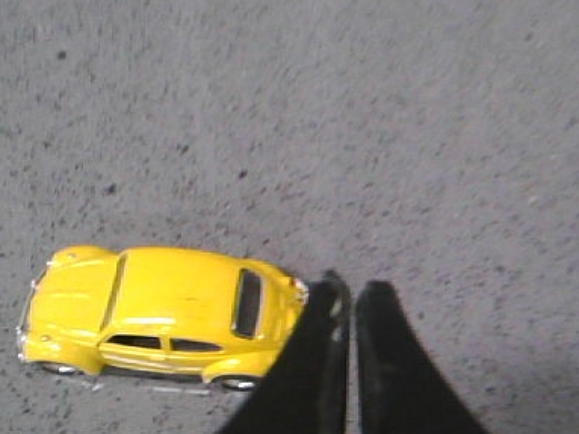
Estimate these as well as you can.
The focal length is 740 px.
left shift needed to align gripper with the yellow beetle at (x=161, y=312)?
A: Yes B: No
A: Yes
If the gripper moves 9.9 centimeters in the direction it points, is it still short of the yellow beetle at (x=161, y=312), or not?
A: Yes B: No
A: Yes
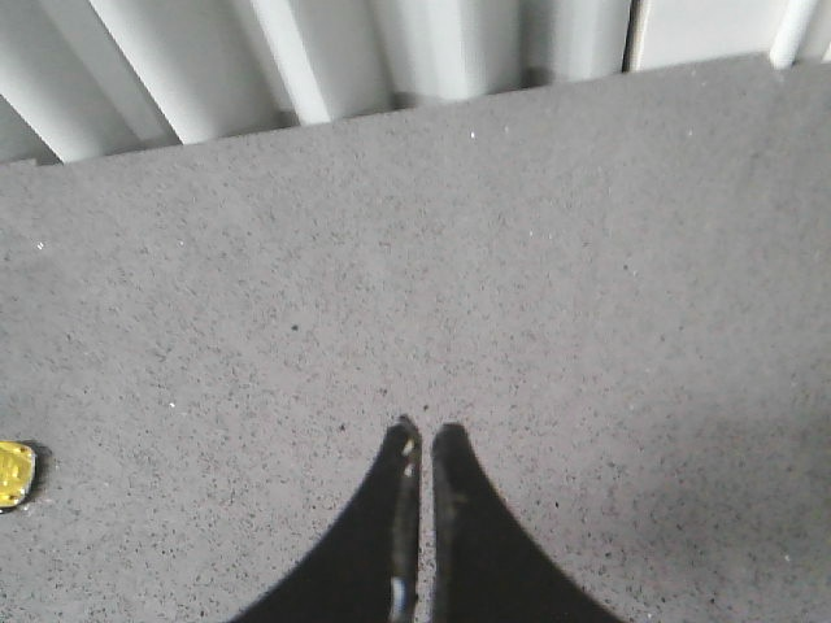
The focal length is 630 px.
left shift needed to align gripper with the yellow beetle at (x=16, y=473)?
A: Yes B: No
A: Yes
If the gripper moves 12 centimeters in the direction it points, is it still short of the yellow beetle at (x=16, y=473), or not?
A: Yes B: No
A: Yes
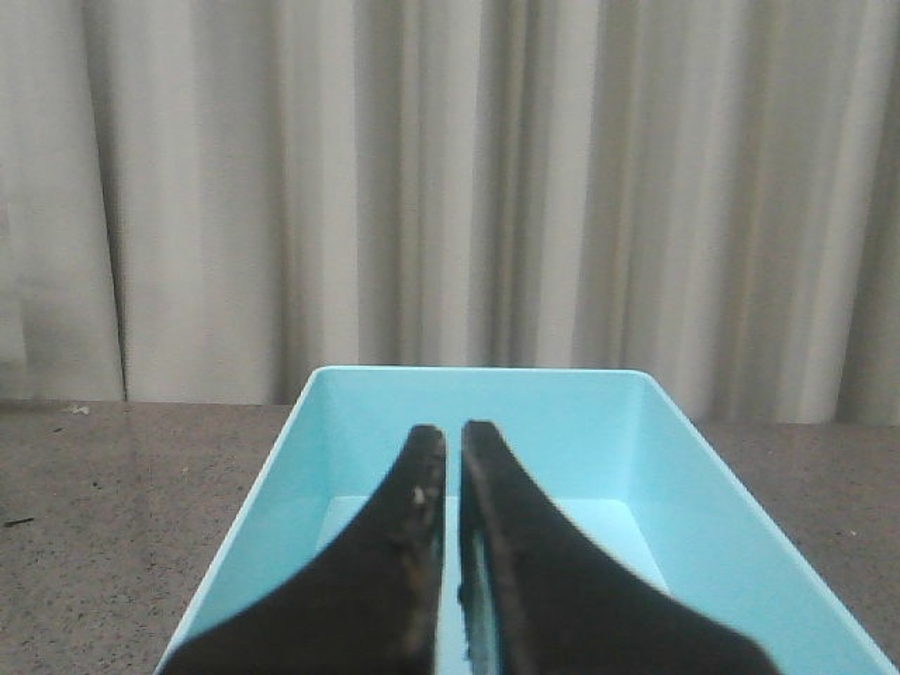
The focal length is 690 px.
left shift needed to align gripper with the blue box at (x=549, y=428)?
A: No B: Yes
A: No
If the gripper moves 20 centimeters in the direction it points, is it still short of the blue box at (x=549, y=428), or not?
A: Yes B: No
A: Yes
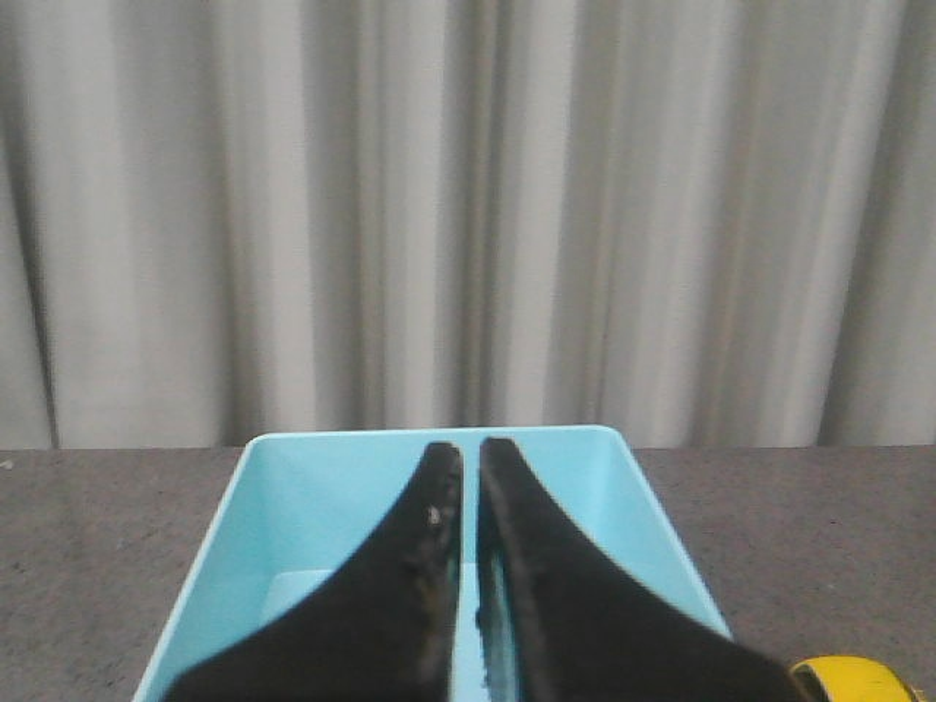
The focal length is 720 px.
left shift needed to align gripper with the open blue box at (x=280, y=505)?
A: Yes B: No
A: Yes
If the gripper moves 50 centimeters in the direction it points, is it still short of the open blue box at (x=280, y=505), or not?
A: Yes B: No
B: No
